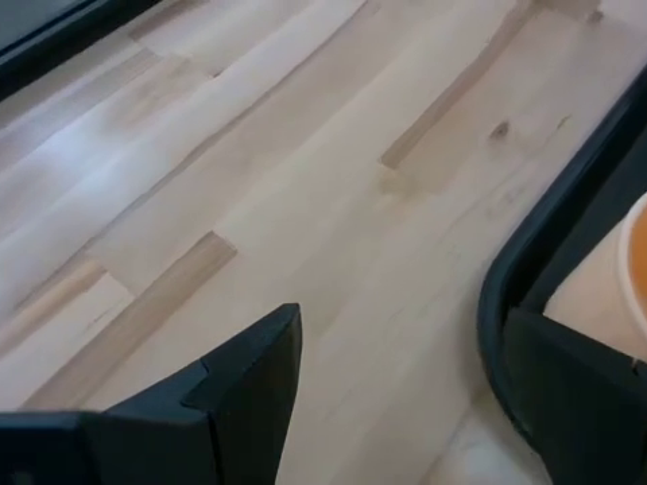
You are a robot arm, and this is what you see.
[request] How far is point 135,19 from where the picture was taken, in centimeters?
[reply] 34.4 centimeters
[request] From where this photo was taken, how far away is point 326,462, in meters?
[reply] 0.190 meters
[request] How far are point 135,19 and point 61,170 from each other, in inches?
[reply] 5.6 inches
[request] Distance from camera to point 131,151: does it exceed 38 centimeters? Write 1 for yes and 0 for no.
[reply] 0
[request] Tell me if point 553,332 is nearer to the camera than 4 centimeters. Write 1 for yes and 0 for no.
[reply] 0
